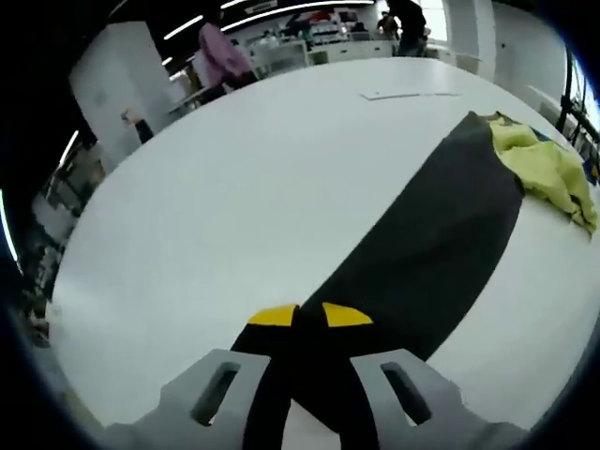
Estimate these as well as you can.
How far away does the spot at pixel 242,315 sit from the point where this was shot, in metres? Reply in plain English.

The z-distance from the camera to the spot at pixel 242,315 is 0.14 metres.

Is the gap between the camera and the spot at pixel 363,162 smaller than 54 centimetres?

yes

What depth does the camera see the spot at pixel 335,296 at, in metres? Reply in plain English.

The distance from the camera to the spot at pixel 335,296 is 0.14 metres.

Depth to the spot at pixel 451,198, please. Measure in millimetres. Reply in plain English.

From where the picture was taken, the spot at pixel 451,198 is about 162 millimetres away.

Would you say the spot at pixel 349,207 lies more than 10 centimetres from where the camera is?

yes

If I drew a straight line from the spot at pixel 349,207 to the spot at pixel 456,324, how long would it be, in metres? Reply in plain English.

A straight line from the spot at pixel 349,207 to the spot at pixel 456,324 would be 0.14 metres long.

